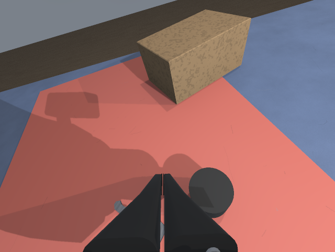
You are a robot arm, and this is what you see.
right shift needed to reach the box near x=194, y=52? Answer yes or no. yes
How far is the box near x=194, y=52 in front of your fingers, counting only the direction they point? 4.0 centimetres
